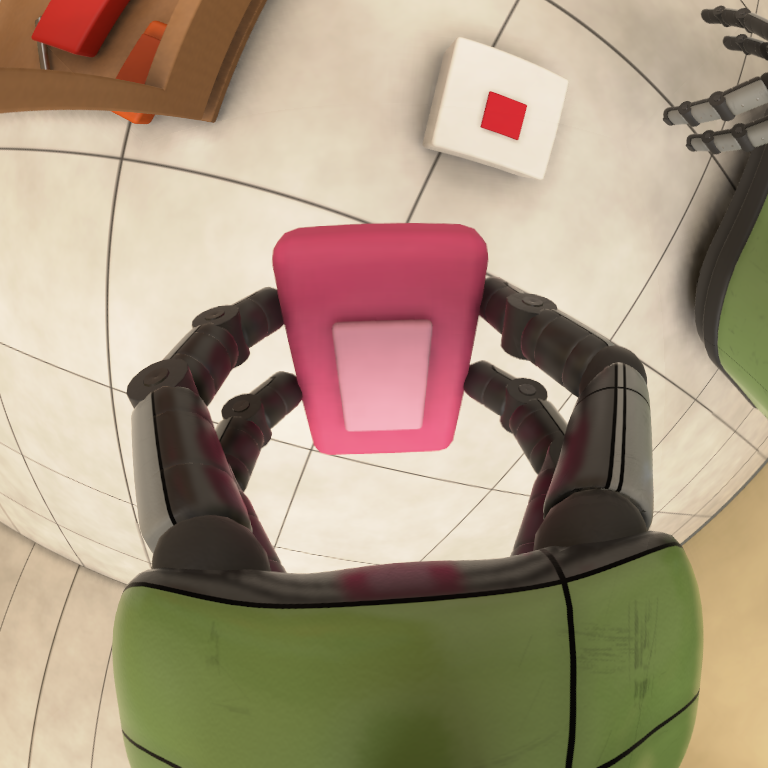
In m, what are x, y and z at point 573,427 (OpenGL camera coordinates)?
(0.037, -0.009, -0.063)

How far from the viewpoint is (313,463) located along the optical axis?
0.49 metres

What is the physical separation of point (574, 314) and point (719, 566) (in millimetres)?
1299

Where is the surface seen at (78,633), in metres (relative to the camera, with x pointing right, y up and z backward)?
(-0.930, -0.760, -0.606)

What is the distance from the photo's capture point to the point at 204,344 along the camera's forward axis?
8.9 cm

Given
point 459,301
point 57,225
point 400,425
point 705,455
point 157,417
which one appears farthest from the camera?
point 705,455

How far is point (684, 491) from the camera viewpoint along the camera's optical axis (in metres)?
0.68

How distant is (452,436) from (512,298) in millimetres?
83

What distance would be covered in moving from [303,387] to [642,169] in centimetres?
41.4

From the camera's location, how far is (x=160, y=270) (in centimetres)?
31.3

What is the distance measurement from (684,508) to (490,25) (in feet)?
3.86

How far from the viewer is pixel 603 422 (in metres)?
0.06

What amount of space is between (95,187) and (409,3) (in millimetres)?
353

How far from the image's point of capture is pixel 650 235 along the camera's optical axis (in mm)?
313

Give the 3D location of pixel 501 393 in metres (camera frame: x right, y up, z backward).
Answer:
(0.044, -0.004, -0.128)

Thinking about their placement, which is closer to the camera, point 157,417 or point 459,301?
point 157,417

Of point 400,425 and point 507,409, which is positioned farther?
point 400,425

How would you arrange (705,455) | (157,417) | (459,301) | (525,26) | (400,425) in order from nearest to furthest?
(157,417) → (459,301) → (400,425) → (525,26) → (705,455)

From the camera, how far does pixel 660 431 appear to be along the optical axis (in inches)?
20.28

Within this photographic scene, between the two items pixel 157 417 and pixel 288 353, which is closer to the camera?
pixel 157 417

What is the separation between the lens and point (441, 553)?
67.5cm

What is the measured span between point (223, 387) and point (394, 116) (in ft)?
1.15

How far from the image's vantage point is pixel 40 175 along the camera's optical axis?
0.717ft
